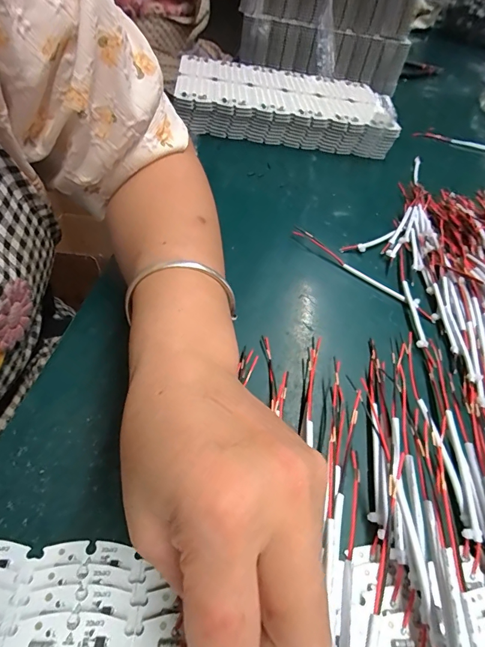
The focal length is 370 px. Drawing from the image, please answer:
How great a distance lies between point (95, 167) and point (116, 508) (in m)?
0.207

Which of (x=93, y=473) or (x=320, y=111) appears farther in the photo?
(x=320, y=111)

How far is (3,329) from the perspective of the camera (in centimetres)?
20.0

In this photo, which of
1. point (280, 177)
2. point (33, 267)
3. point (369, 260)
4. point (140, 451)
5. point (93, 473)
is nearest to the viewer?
point (140, 451)

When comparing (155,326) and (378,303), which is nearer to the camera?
(155,326)

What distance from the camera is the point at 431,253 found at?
0.364 meters

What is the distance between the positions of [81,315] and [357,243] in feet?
0.869

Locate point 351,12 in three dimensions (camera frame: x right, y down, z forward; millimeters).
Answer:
(184, -524, 627)

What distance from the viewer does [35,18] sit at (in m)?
0.179

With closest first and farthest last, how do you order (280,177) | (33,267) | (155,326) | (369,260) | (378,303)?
(155,326) → (33,267) → (378,303) → (369,260) → (280,177)

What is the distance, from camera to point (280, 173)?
0.456m

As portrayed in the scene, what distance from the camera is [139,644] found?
0.151 metres

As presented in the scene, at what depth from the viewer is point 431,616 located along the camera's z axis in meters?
0.160

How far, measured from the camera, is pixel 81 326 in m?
0.269

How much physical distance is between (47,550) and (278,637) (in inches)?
4.88

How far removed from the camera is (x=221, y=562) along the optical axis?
10.4 cm

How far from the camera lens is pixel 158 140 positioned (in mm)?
259

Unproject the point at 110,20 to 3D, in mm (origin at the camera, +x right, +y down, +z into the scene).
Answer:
(-73, -167, 204)

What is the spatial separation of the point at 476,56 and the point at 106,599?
148.3cm

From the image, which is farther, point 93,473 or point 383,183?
point 383,183

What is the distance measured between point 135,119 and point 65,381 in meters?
0.172

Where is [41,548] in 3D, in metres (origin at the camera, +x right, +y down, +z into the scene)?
(-0.097, 0.109, 0.179)
